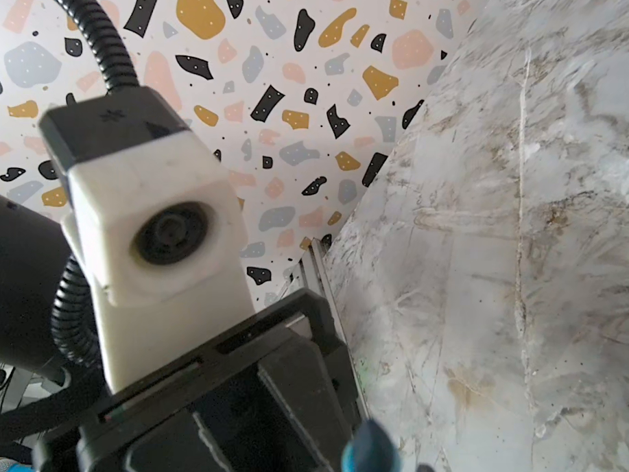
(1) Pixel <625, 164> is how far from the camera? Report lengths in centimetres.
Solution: 30.1 cm.
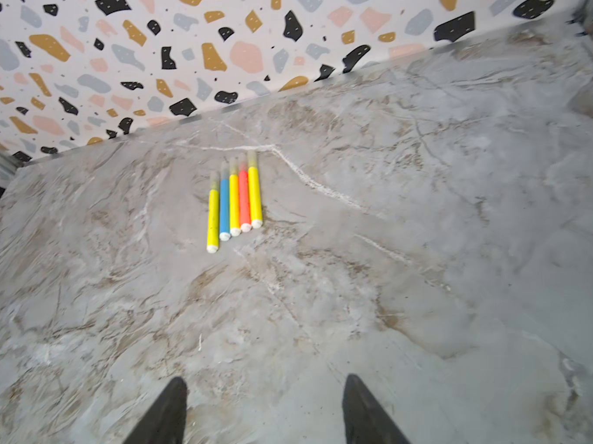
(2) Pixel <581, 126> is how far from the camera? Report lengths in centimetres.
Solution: 36.1 cm.
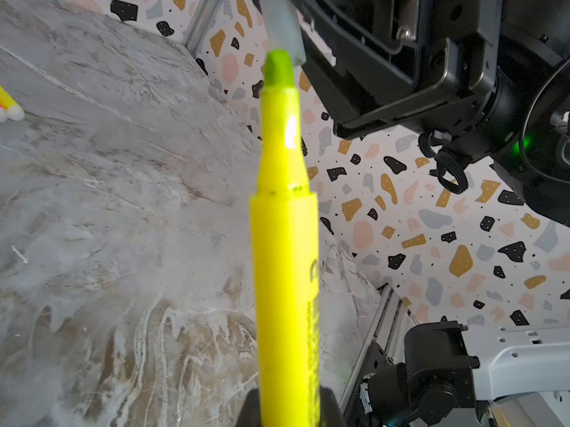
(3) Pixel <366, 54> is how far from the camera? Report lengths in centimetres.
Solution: 14.4 cm.
